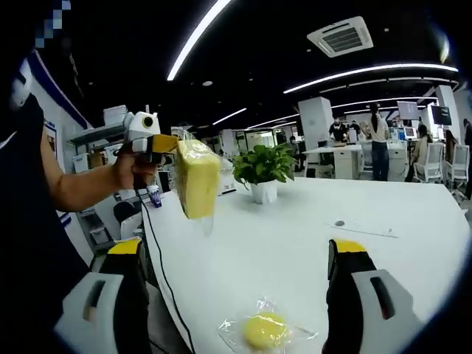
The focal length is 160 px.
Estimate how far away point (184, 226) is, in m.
0.732
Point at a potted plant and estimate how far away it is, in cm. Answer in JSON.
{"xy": [264, 166], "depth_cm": 78.0}
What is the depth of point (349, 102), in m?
4.279
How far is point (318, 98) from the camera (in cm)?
433.4
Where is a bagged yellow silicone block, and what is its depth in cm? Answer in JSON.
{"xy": [197, 166], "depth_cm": 15.5}
